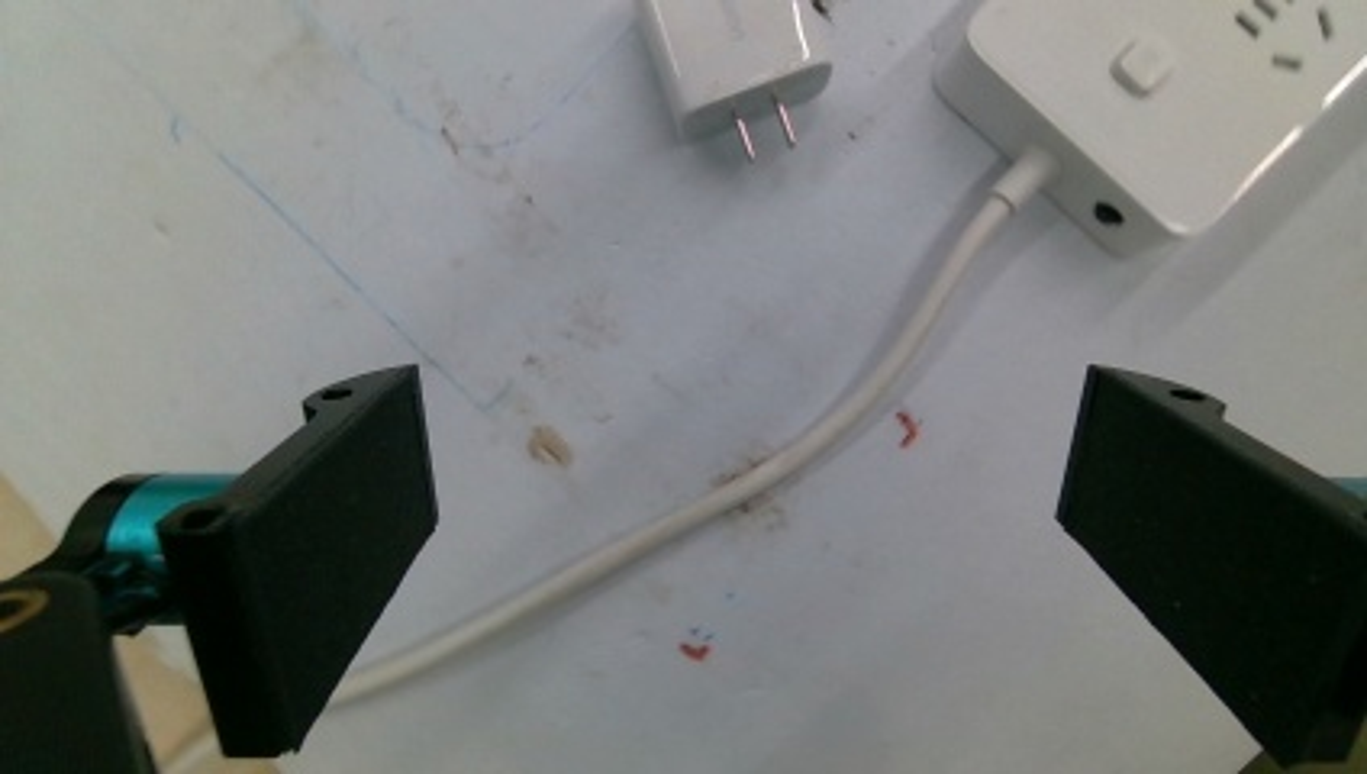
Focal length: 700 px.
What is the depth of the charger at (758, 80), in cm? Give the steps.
Actual size: about 4.9 cm
Edge pixels: (662, 80), (826, 80)
Size in pixels = 826 - 662 = 164 px
Depth = focal length * actual size / size in pixels = 700 * 4.9 / 164 = 20.9 cm
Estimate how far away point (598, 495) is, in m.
0.22
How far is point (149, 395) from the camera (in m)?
0.23
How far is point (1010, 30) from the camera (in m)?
0.19
